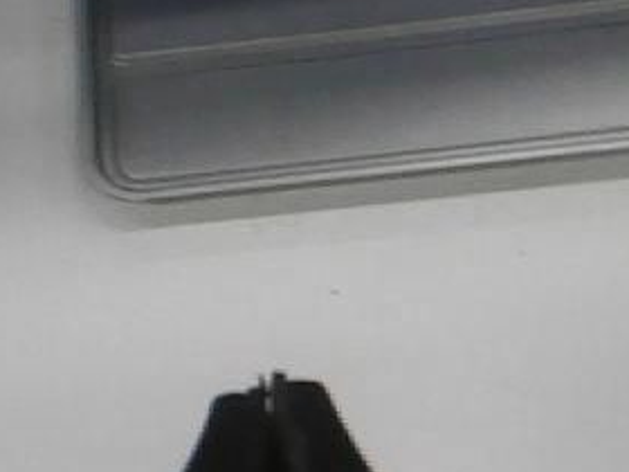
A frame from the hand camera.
* **camera depth of the point at x=427, y=95:** 35.3 centimeters
* **camera depth of the point at x=272, y=394:** 11.1 centimeters
* **camera depth of the point at x=448, y=185:** 34.4 centimeters
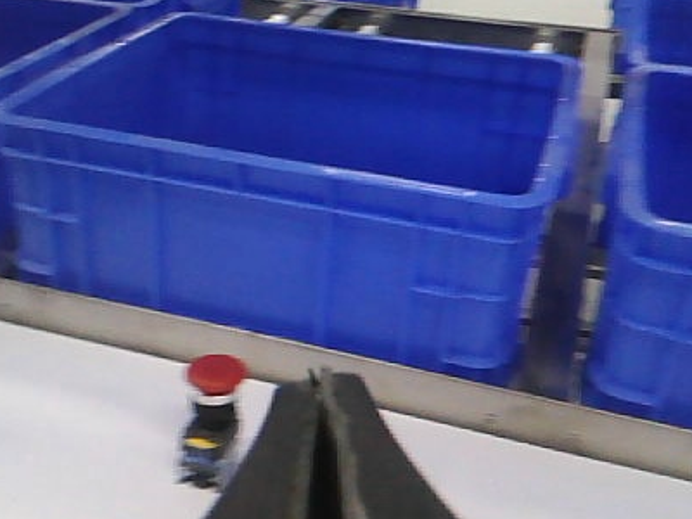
* **camera depth of the point at x=358, y=414:** 10.2 centimeters
* **camera depth of the point at x=327, y=393:** 10.8 centimeters
* **camera depth of the point at x=66, y=21:** 92.0 centimeters
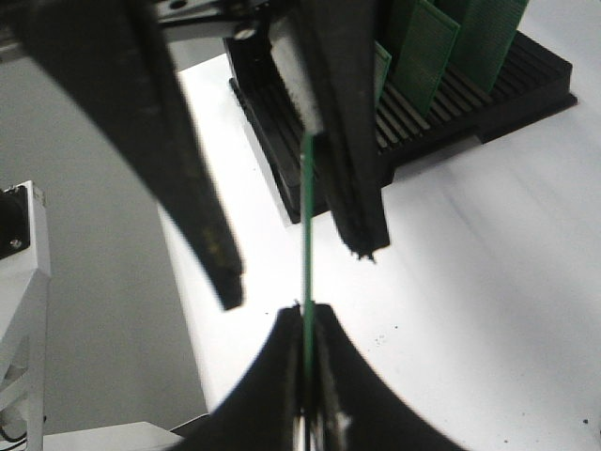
* **camera depth of the point at x=253, y=233:** 39.3 centimeters
* **camera depth of the point at x=362, y=346:** 32.4 centimeters
* **camera depth of the point at x=405, y=380:** 30.7 centimeters
